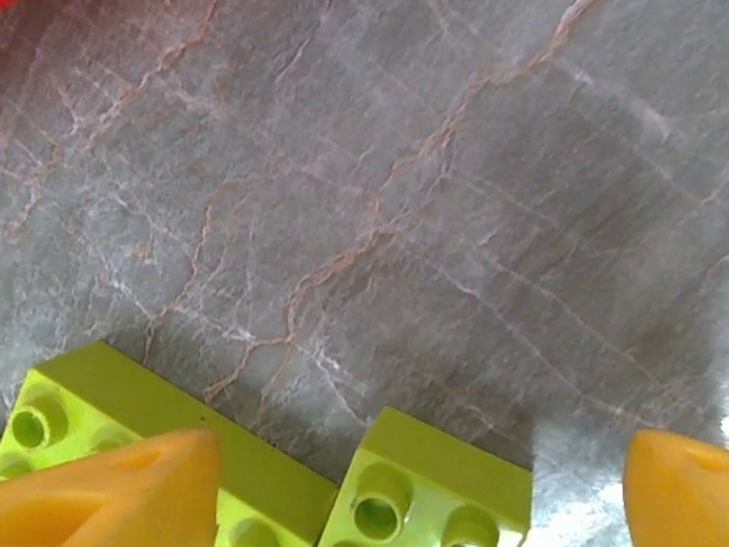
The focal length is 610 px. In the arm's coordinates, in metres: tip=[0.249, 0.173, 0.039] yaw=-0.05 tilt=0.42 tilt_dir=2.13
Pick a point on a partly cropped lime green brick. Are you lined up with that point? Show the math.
Partly cropped lime green brick: at (424, 502)
Where the gripper would land: (456, 398)
Offset right in the picture: about -0.001 m
Offset up in the picture: about -0.010 m
Picture right, in the arm's axes = (cos(yaw), sin(yaw)) = (cos(-0.05), sin(-0.05)) = (0.999, -0.050)
Picture up, in the arm's axes = (-sin(yaw), cos(yaw)) = (0.050, 0.999)
Move = offset right * picture right + offset up * picture up = -0.001 * (0.999, -0.050) + (-0.010) * (0.050, 0.999) = (-0.001, -0.010) m
Target = tip + move = (0.249, 0.173) + (-0.001, -0.010) = (0.248, 0.163) m
Length of the move = sqrt((-0.001)^2 + (-0.010)^2) = 0.010 m
Lined up (within 0.02 m)? 0.010 < 0.02, so yes
